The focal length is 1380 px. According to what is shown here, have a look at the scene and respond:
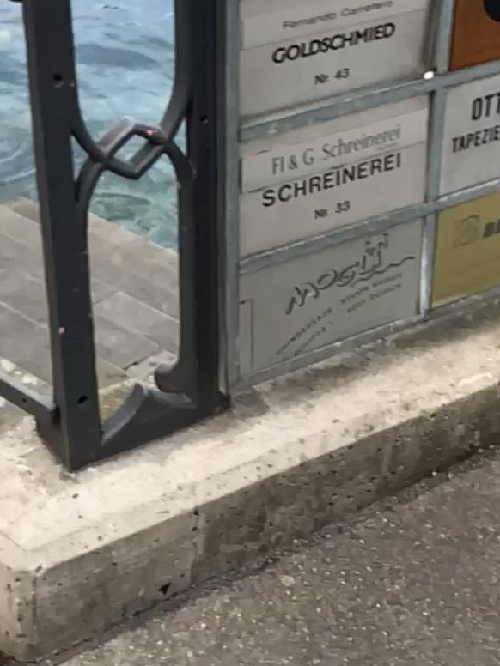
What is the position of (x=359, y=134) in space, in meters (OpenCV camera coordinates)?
(0.15, -0.27, 1.86)

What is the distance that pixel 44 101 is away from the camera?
5.33 feet

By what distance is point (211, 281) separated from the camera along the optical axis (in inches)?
73.6

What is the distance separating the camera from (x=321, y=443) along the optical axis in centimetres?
202

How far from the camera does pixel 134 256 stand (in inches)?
158

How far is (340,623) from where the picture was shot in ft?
6.41

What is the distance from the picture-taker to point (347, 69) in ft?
5.87

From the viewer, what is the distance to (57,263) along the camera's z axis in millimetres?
1777

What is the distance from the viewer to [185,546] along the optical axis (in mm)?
1950

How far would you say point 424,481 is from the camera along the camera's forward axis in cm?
217
